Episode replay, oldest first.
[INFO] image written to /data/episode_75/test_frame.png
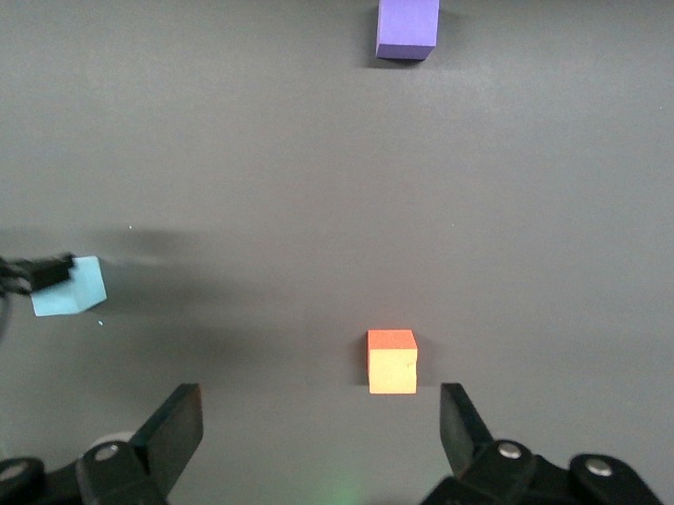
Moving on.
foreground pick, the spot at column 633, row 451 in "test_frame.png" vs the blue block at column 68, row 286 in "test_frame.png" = blue block at column 68, row 286 in "test_frame.png"
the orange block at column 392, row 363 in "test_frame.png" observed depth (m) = 0.522
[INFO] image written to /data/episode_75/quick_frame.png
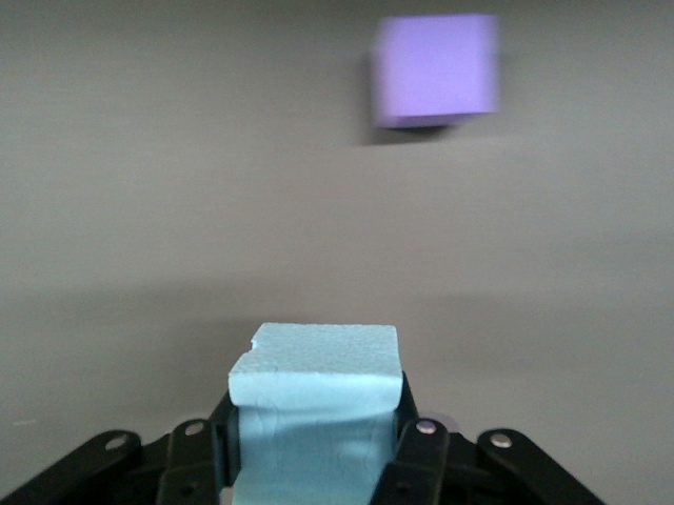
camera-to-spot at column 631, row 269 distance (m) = 0.351
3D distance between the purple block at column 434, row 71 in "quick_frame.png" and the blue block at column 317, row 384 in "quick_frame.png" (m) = 0.217
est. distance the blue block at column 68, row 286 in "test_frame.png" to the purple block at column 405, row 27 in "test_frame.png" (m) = 0.507
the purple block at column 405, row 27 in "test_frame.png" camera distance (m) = 0.437
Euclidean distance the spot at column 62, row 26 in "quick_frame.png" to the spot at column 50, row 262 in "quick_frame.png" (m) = 0.178
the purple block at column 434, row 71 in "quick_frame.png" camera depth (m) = 0.261
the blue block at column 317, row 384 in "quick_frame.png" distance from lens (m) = 0.132
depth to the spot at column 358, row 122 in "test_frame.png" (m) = 0.513
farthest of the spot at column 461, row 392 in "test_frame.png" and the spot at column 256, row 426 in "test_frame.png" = spot at column 256, row 426 in "test_frame.png"
